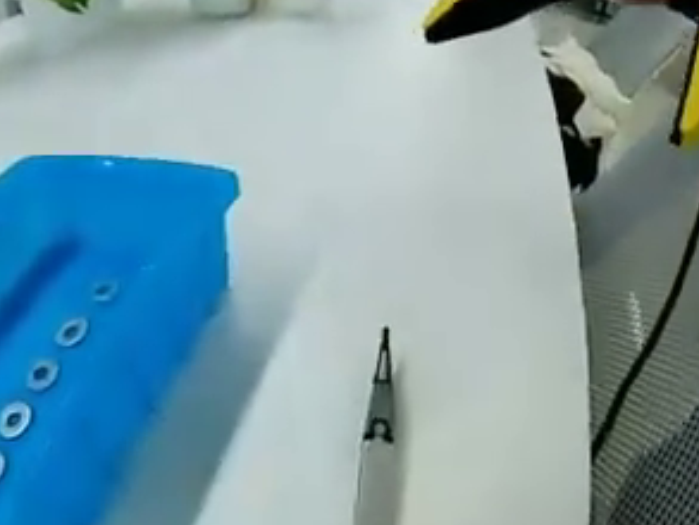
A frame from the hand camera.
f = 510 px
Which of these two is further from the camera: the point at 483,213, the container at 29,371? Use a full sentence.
In this photo, of the point at 483,213 and the container at 29,371, the more distant one is the point at 483,213.
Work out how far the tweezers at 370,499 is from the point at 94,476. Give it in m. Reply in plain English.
Straight-line distance, the tweezers at 370,499 to the point at 94,476: 0.088 m.
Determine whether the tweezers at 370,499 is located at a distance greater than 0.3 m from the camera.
No.
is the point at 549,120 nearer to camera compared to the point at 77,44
Yes.
